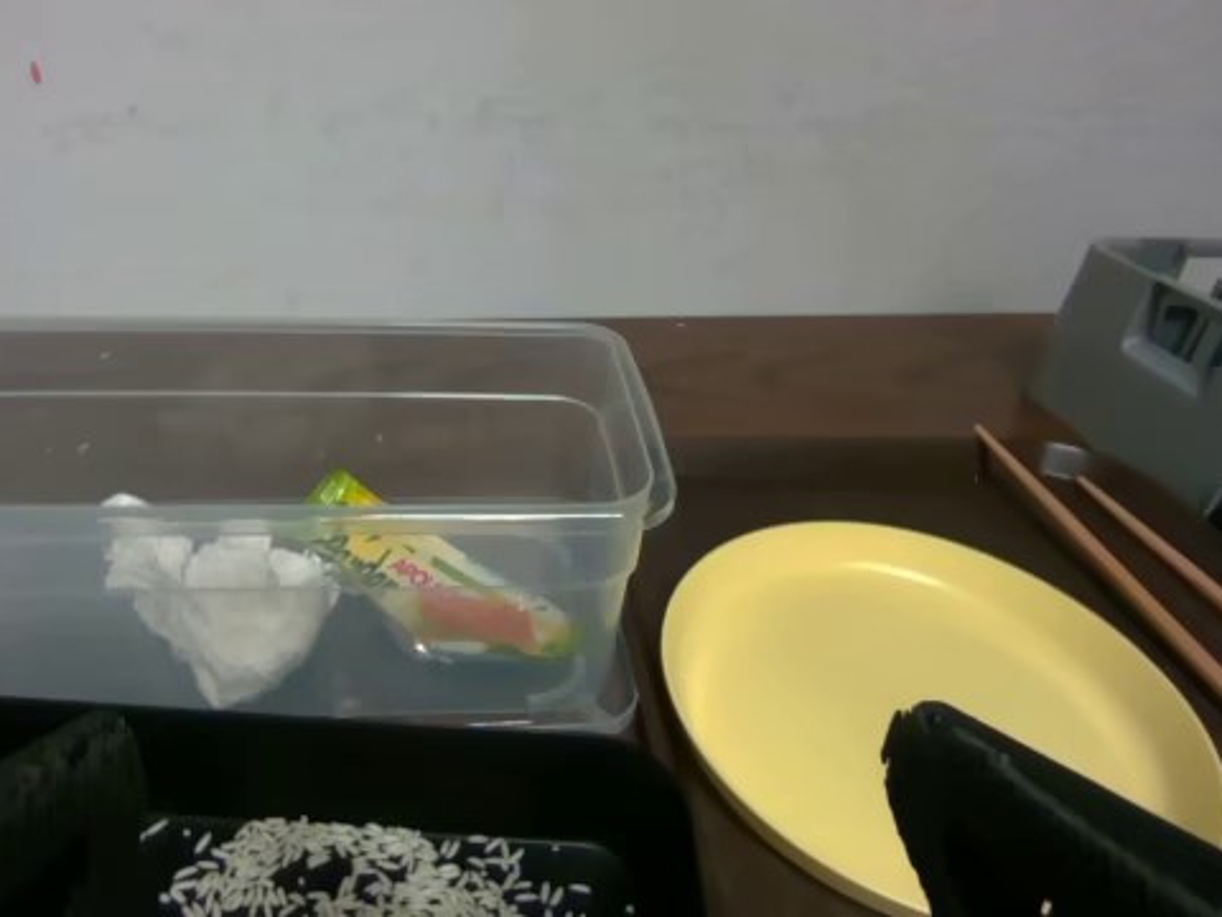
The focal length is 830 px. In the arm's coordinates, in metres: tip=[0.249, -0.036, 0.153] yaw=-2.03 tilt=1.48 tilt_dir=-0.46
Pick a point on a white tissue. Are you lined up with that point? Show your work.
White tissue: pixel (235, 597)
Going straight down, the gripper lands: below the image
Offset right in the image ≈ -0.080 m
Offset up in the image ≈ 0.132 m
Image right, in the arm's axes = (cos(yaw), sin(yaw)) = (cos(-2.03), sin(-2.03)) = (-0.443, -0.896)
Image up, in the arm's axes = (-sin(yaw), cos(yaw)) = (0.896, -0.443)
Move = offset right * image right + offset up * image up = -0.080 * (-0.443, -0.896) + 0.132 * (0.896, -0.443) = (0.154, 0.013) m
Goal = tip + move = (0.249, -0.036) + (0.154, 0.013) = (0.403, -0.023) m
Distance to move = sqrt(0.154^2 + 0.013^2) = 0.155 m
Lined up (within 0.02 m)? 0.155 >= 0.02, so no
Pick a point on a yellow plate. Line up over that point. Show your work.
Yellow plate: pixel (841, 622)
Going straight down, the gripper lands: below the image
Offset right in the image ≈ 0.148 m
Offset up in the image ≈ 0.196 m
Image right, in the arm's axes = (cos(yaw), sin(yaw)) = (cos(-2.03), sin(-2.03)) = (-0.443, -0.896)
Image up, in the arm's axes = (-sin(yaw), cos(yaw)) = (0.896, -0.443)
Move = offset right * image right + offset up * image up = 0.148 * (-0.443, -0.896) + 0.196 * (0.896, -0.443) = (0.110, -0.219) m
Goal = tip + move = (0.249, -0.036) + (0.110, -0.219) = (0.359, -0.255) m
Distance to move = sqrt(0.110^2 + (-0.219)^2) = 0.245 m
Lined up before the move (within 0.02 m)? 0.245 >= 0.02, so no
